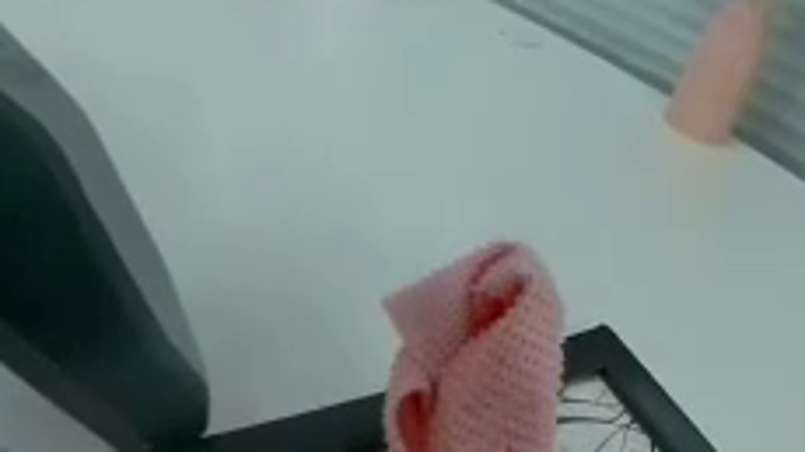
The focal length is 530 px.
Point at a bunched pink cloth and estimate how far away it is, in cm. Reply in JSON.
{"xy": [481, 369], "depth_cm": 10.3}
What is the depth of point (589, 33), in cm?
58.5
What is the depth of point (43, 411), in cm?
6.7
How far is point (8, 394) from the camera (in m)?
0.063
